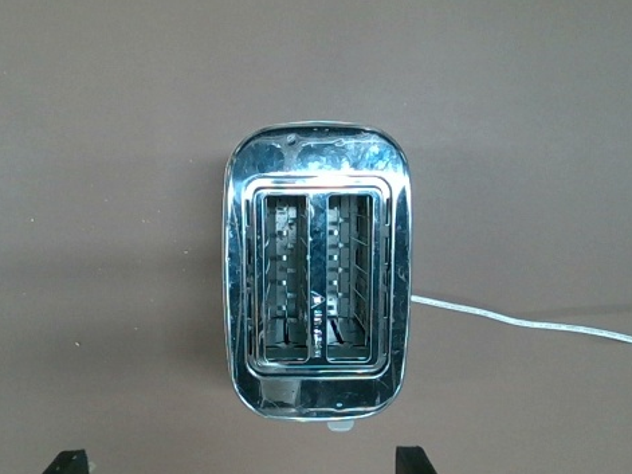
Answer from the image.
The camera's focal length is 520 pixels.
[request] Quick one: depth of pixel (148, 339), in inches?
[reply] About 23.6 inches
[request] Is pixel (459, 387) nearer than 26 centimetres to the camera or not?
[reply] No
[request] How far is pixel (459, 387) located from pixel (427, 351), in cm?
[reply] About 6.1 centimetres
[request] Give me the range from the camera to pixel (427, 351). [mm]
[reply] About 621 millimetres
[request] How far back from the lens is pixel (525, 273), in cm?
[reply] About 62.0 centimetres
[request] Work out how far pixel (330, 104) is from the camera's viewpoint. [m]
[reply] About 0.592 metres
